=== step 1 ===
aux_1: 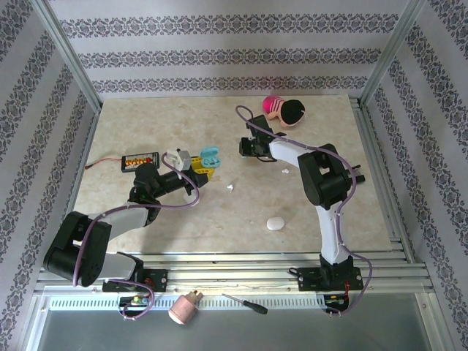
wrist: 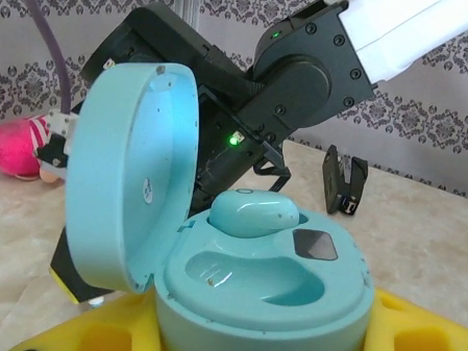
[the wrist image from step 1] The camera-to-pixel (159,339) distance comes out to 69 mm.
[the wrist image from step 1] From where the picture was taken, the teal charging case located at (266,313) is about 60 mm away.
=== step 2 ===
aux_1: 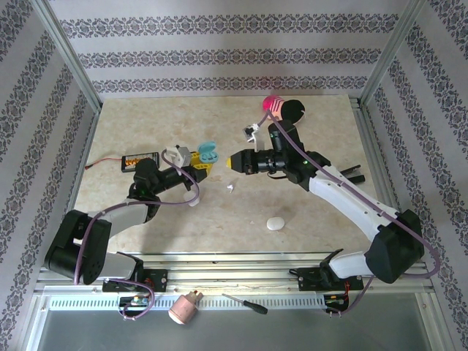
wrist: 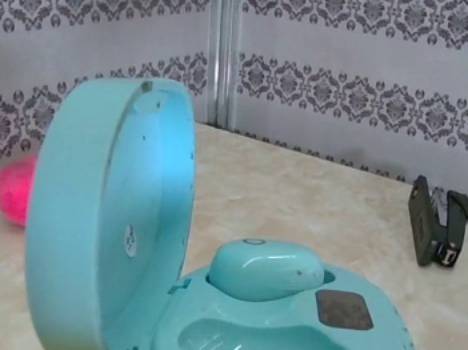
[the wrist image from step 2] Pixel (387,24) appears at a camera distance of 730 mm.
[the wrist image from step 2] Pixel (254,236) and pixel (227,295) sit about 460 mm from each other.
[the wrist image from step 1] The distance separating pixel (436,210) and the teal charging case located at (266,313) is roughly 586 mm.
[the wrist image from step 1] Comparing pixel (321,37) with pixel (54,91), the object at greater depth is pixel (54,91).
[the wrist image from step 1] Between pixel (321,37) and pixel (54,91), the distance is 541 mm.
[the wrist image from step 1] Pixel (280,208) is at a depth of 92 mm.
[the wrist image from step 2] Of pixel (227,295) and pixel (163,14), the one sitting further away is pixel (163,14).
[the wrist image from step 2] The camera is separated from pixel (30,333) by 400 mm.
